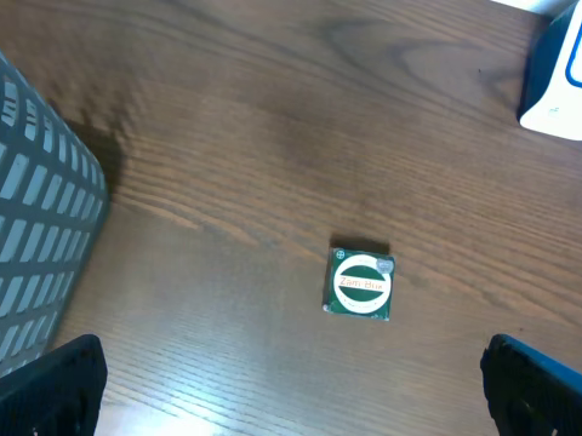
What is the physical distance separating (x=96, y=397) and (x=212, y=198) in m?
0.327

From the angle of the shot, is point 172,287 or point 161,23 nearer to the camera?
point 172,287

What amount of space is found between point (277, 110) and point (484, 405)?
1.238 ft

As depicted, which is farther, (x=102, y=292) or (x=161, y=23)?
(x=161, y=23)

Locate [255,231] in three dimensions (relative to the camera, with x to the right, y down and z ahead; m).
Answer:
(-0.037, 0.015, 0.411)

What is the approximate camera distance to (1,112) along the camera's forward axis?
0.188m

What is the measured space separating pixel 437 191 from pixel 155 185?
302 millimetres

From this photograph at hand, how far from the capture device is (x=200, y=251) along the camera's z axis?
15.94 inches

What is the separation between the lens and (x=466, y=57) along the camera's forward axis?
457mm

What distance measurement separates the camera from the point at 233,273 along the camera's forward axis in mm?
404

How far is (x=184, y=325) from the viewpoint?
39.3 cm

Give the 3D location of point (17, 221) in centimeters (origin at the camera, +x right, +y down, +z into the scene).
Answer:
(-16.0, 0.2, 22.8)

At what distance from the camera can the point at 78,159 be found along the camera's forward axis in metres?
0.291

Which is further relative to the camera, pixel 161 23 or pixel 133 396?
pixel 161 23

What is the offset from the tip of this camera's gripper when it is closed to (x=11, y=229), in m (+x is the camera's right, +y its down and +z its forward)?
(-0.161, -0.027, 0.130)

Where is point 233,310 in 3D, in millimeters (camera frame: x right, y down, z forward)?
(-58, 94, 398)

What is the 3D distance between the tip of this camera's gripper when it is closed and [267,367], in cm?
31.9

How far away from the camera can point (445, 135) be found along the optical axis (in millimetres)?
441

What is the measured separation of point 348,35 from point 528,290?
34.5cm

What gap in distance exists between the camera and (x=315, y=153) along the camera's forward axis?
0.428m

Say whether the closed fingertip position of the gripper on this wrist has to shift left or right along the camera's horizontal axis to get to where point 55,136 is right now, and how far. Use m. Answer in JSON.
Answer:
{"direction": "left", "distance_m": 0.149}

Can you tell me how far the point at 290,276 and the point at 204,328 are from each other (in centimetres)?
10.1

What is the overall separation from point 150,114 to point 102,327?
22.7 cm

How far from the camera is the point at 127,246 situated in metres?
0.401

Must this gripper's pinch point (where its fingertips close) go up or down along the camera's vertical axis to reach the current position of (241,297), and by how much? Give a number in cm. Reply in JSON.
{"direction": "down", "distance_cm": 4.7}
